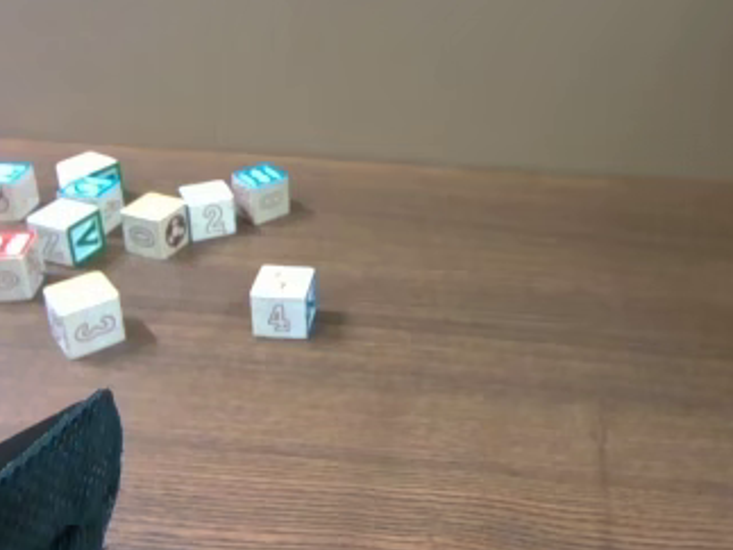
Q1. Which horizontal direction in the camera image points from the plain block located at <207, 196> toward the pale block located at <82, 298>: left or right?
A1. Left.

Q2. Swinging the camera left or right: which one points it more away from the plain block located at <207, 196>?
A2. Right.

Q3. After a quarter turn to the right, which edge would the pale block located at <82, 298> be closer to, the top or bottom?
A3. Top.

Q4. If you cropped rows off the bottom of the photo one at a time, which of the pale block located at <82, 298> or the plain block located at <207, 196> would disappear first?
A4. The pale block.

